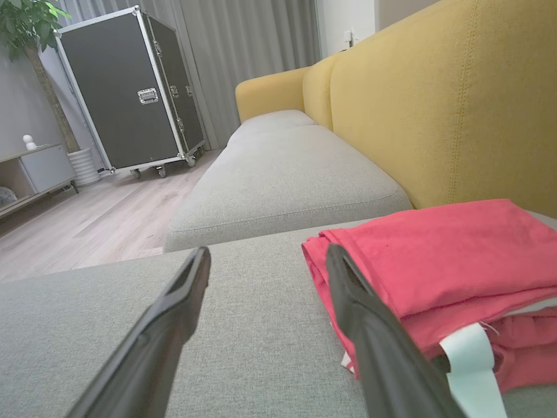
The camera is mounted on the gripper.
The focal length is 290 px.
Prompt: Which has the larger depth value, point 435,44 or point 126,62?
Options: point 435,44 | point 126,62
Response: point 126,62

Prompt: Of point 335,24 and point 399,180, which lies nearer to the camera?
Options: point 335,24 | point 399,180
Response: point 399,180

Prompt: Calculate the distance from point 399,180 to point 88,204.
Options: 8 ft | 12 ft
Response: 8 ft

Prompt: I need to know which is nearer the camera, point 88,204 or point 450,191.
Options: point 450,191 | point 88,204
Response: point 450,191

Prompt: How far back from the lens is point 16,182?
Options: 7 ft | 71 ft | 15 ft | 33 ft
Response: 7 ft

Prompt: Distance between point 435,44 and point 335,24 please
Options: 8 ft | 11 ft
Response: 8 ft

